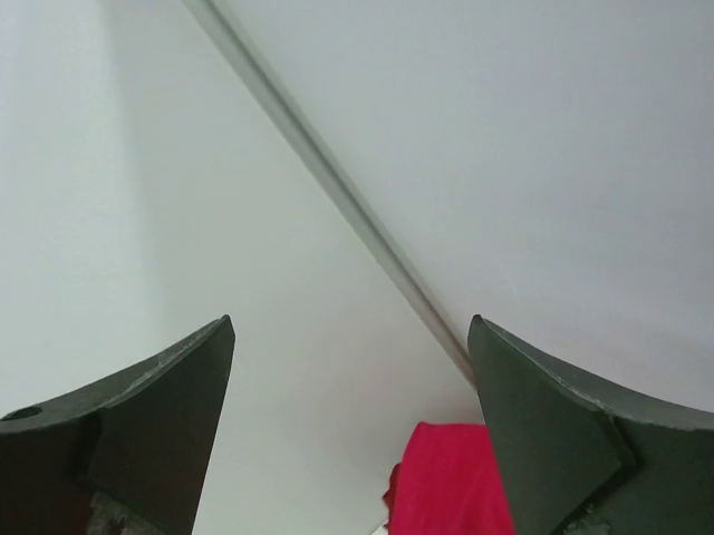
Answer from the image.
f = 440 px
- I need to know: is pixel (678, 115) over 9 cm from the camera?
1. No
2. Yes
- 2
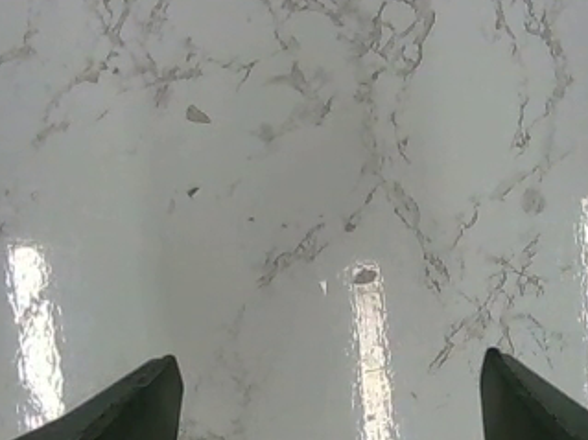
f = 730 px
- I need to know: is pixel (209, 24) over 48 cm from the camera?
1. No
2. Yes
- 1
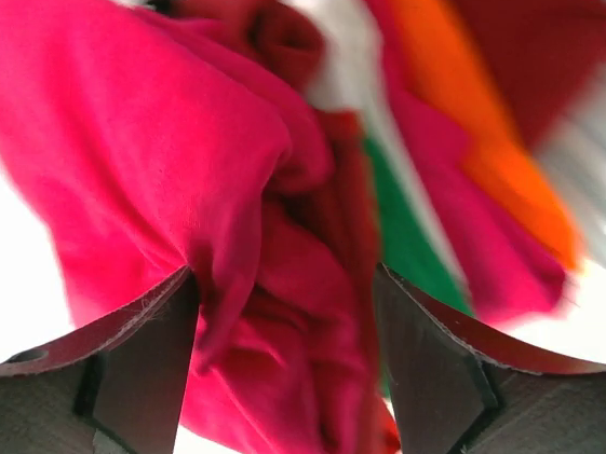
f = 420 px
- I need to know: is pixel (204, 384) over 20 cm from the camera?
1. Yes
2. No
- 2
